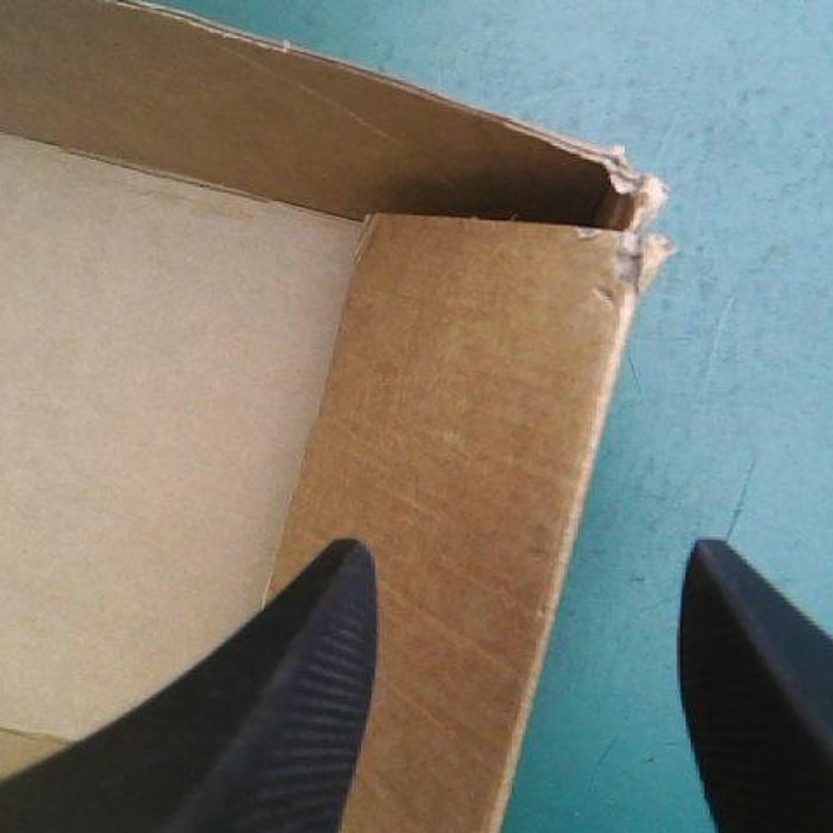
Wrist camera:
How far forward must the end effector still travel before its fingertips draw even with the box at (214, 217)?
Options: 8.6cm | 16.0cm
16.0cm
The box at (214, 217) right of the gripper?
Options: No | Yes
No
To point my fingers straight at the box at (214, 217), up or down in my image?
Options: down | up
up
